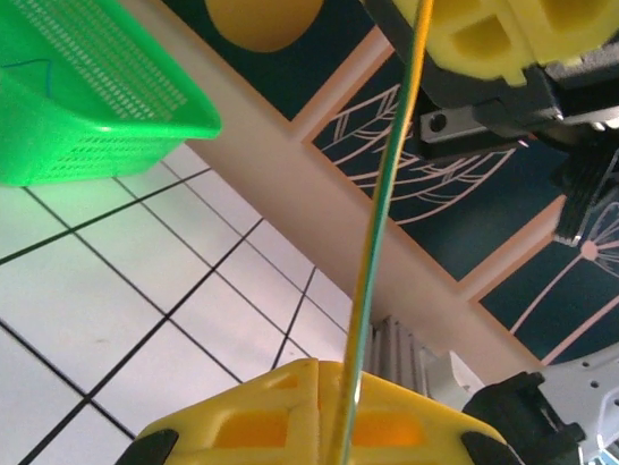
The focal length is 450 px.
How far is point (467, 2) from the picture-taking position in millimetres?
83

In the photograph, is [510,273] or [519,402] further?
[510,273]

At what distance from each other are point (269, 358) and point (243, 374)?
0.04 metres

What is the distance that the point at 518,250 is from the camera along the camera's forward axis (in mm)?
655

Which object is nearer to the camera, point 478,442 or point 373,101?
point 478,442

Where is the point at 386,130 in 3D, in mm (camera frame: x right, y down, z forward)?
(110, -146, 640)

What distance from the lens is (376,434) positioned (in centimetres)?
7.2

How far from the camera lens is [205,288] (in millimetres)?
418

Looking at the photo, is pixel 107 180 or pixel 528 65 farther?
pixel 107 180

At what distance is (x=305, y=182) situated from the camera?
0.68 meters

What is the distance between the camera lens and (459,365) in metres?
0.62

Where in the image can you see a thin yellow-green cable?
(381, 195)

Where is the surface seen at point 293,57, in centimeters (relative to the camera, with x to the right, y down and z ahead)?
(-2.3, -24.9, 63.1)

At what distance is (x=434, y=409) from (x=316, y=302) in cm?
49.4

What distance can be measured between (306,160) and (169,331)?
38.6 cm

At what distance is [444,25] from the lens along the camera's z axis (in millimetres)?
87

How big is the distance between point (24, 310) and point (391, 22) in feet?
0.91

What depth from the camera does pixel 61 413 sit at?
0.24 m
